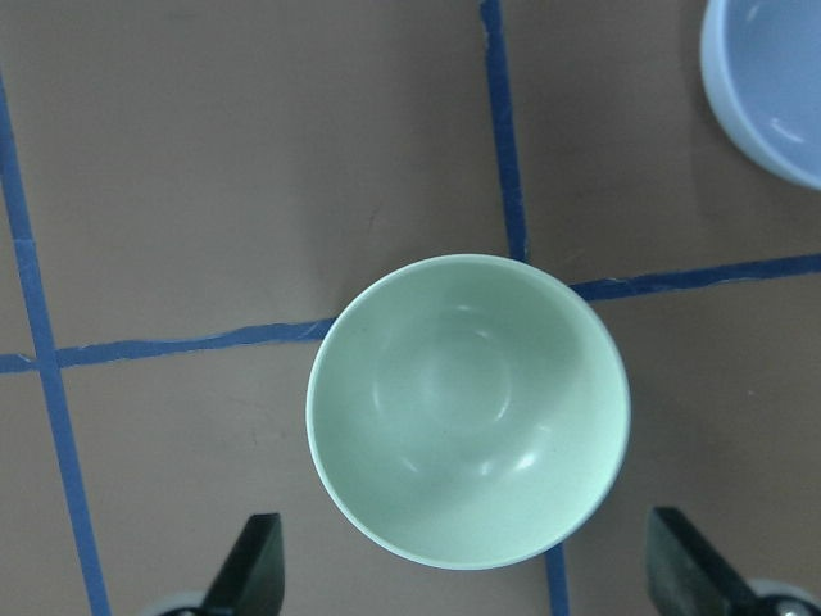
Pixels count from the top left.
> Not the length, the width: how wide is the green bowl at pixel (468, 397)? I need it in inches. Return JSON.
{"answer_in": 5.3}
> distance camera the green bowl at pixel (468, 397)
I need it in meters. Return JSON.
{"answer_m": 0.296}
